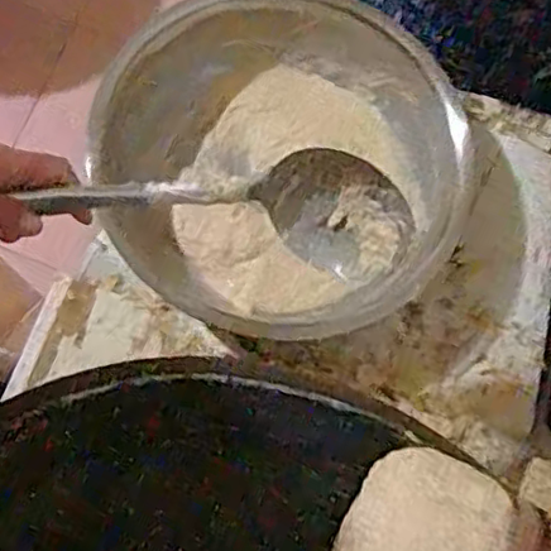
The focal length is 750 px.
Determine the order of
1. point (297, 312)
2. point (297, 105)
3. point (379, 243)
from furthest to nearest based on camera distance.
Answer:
point (297, 105), point (297, 312), point (379, 243)

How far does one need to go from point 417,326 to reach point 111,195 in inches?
17.09

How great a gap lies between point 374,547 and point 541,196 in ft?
1.796

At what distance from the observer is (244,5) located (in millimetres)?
805

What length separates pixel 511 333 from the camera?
84.8cm

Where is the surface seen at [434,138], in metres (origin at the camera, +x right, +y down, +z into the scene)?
(0.176, -0.156, 0.867)

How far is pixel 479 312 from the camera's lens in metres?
0.849

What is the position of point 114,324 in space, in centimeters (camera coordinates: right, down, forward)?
(-17.3, 5.2, 80.1)

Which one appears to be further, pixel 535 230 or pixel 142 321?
pixel 535 230

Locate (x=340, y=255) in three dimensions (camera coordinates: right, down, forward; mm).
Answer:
(47, -16, 571)

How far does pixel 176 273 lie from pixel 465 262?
319mm

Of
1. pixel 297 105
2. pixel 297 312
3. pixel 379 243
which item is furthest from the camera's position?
pixel 297 105

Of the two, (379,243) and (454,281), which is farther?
(454,281)

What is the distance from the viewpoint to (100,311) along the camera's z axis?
0.801 meters

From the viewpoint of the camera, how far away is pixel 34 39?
1650 millimetres

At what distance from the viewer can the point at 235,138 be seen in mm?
875

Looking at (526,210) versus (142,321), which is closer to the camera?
(142,321)

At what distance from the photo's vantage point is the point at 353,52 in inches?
33.17

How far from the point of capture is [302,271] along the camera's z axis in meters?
0.808

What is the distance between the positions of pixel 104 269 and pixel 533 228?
0.479m

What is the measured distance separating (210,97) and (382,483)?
1.830ft

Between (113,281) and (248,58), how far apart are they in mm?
312

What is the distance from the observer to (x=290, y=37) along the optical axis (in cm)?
85.4
